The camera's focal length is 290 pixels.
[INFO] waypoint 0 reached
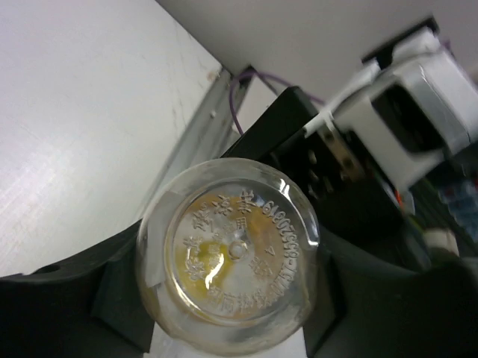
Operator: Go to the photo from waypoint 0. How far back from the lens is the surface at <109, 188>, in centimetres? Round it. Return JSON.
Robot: {"value_cm": 38}
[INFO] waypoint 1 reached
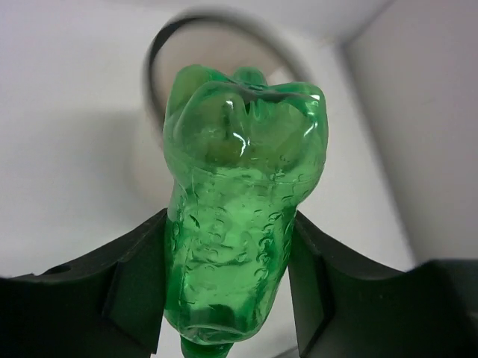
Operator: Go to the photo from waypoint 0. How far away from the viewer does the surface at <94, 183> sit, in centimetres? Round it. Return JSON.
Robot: {"value_cm": 37}
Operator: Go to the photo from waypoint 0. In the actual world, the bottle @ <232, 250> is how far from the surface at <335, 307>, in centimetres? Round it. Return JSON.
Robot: {"value_cm": 4}
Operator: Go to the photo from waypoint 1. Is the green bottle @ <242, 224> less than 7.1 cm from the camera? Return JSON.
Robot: {"value": false}
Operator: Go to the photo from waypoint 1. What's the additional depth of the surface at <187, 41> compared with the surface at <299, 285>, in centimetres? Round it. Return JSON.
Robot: {"value_cm": 20}
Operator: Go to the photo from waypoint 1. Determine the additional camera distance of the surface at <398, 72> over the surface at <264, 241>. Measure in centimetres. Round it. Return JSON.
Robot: {"value_cm": 64}
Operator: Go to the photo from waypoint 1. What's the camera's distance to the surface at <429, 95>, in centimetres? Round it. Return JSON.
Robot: {"value_cm": 69}
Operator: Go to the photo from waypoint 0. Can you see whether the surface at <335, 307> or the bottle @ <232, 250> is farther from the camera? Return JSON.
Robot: {"value": "bottle @ <232, 250>"}
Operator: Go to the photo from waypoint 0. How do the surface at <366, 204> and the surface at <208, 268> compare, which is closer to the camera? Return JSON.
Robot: {"value": "surface at <208, 268>"}
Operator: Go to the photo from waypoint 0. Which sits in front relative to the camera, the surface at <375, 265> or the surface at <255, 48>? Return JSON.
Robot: {"value": "surface at <375, 265>"}
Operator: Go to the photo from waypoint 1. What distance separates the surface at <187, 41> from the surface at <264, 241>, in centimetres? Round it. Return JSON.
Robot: {"value_cm": 27}
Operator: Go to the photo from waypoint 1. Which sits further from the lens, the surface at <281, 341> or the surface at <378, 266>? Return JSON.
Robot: {"value": "surface at <281, 341>"}
